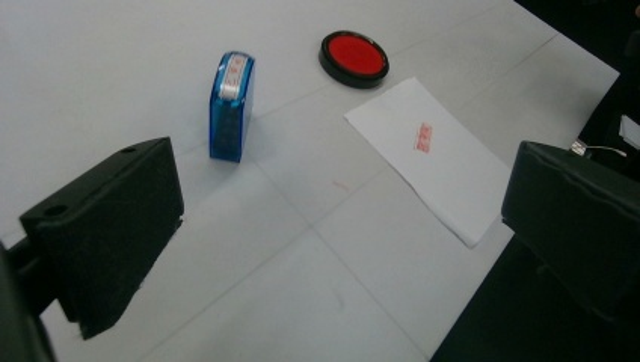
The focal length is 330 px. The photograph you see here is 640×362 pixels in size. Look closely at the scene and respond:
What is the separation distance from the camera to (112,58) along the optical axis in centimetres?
24.2

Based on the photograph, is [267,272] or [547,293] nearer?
[267,272]

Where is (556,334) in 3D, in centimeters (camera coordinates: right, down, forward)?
(17.2, 11.1, 23.6)

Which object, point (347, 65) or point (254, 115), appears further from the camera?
point (347, 65)

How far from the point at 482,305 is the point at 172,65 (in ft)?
0.97

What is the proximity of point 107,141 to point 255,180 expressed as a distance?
96 mm

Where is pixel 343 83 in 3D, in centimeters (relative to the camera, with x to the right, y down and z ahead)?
(2.1, -9.0, 30.0)

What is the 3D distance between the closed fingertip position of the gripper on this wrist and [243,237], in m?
0.11

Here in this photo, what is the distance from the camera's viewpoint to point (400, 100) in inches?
12.31

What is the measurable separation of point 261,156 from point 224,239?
67 millimetres

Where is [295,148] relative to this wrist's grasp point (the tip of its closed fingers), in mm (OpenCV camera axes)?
(-23, -20, 139)

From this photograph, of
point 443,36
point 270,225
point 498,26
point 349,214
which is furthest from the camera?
point 498,26

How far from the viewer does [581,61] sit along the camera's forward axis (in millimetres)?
478

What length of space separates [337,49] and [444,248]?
0.661 feet

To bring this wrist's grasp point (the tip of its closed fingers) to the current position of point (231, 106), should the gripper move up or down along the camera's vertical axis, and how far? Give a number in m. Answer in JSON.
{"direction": "up", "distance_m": 0.038}

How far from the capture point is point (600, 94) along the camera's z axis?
438mm

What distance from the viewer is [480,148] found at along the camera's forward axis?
1.016ft

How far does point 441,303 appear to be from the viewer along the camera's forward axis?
21.4cm

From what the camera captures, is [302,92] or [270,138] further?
[302,92]

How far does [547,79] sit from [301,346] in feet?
1.47

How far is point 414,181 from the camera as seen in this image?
26.3 cm

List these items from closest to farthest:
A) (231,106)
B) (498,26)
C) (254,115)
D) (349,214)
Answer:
(231,106) → (349,214) → (254,115) → (498,26)

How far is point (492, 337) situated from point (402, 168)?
136mm

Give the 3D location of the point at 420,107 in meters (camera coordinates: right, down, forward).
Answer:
(0.097, -0.071, 0.316)

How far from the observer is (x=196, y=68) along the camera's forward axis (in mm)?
261

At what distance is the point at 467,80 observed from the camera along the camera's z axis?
366 mm

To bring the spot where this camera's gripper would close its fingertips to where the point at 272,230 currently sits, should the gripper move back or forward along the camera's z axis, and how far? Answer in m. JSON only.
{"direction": "forward", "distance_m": 0.100}
